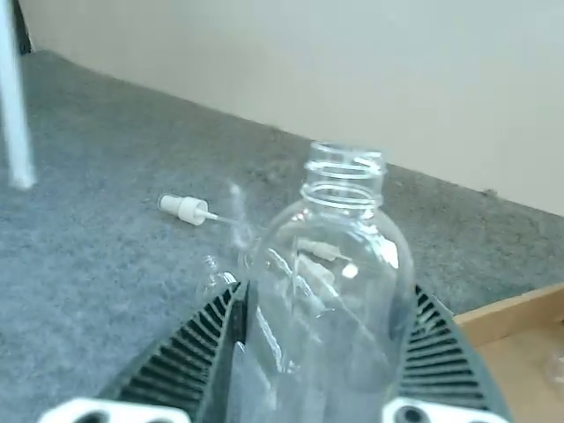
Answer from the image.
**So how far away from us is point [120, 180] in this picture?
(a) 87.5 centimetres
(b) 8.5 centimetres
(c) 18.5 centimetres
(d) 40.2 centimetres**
d

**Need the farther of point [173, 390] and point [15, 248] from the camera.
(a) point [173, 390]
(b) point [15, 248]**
b

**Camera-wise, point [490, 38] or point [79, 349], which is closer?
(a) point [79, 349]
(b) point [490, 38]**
a

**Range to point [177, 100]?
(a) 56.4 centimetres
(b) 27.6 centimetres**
a

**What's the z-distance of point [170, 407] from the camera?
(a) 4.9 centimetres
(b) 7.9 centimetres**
b

